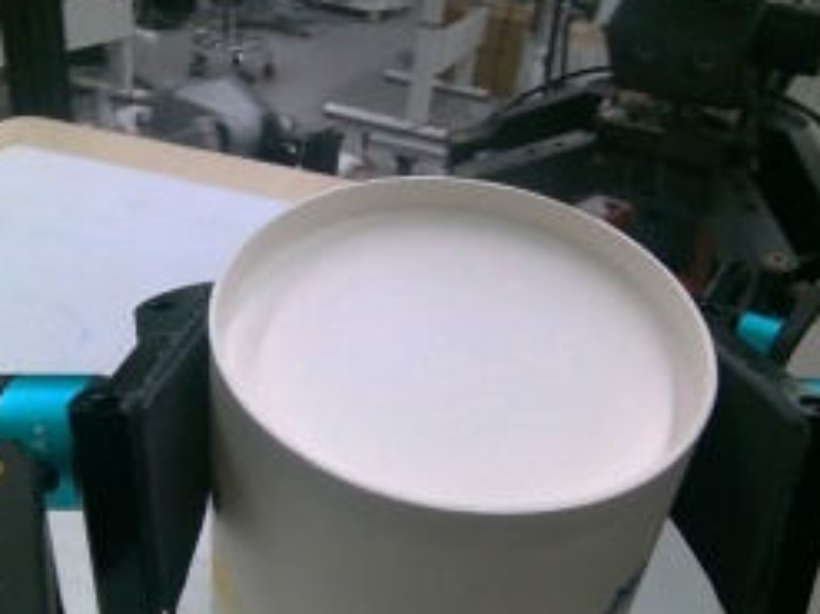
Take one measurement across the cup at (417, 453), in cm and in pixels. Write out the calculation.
Actual span: about 5.1 cm
Endpoints: (217, 453), (688, 453)
Span in pixels = 688 - 217 = 471 px
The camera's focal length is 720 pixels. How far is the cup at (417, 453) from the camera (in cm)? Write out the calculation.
Depth = focal length * actual span / span in pixels = 720 * 5.1 / 471 = 7.8 cm
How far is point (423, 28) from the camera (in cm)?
249.0
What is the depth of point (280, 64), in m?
3.397
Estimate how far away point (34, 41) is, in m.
1.237
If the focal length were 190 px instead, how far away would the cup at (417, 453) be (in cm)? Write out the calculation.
Depth = focal length * actual span / span in pixels = 190 * 5.1 / 471 = 2.1 cm
